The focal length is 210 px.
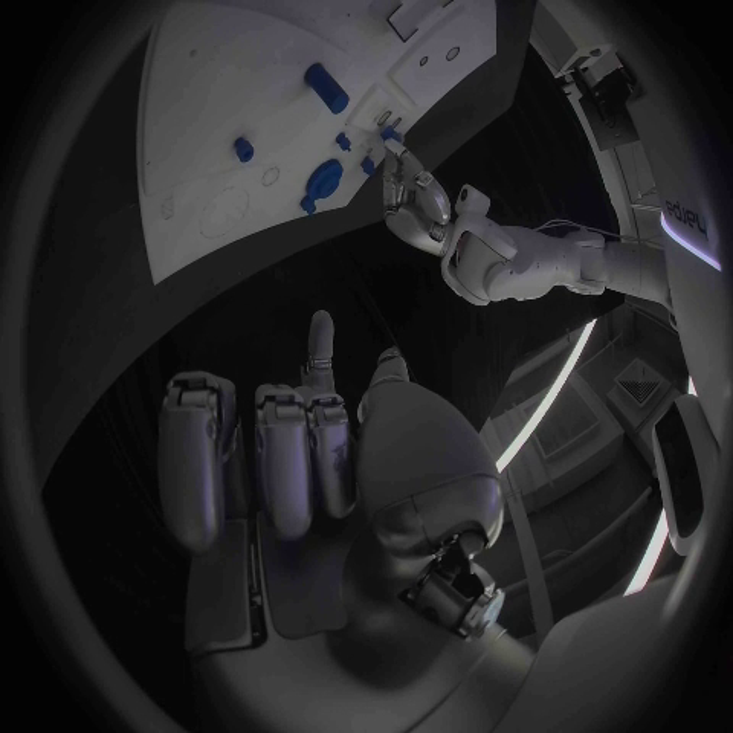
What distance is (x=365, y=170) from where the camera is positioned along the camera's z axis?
0.950 feet

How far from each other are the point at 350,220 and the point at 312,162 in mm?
329

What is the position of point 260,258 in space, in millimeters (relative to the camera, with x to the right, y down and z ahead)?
(-189, -159, 333)

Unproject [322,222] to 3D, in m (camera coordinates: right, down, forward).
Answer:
(-0.087, -0.253, 0.405)

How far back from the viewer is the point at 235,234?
0.22 metres

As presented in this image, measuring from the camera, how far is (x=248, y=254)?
288 mm

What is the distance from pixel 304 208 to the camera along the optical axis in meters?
0.28

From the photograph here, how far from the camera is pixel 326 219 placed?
0.41 meters

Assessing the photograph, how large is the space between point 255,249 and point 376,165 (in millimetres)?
260

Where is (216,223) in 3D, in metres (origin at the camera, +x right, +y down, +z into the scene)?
(-0.164, -0.128, 0.174)

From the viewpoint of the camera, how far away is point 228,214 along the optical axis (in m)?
0.18

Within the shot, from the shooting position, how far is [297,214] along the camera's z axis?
0.29 m

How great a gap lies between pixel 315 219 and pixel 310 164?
0.16m

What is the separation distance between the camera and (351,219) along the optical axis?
51.5cm

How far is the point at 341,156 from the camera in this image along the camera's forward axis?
23.8 centimetres
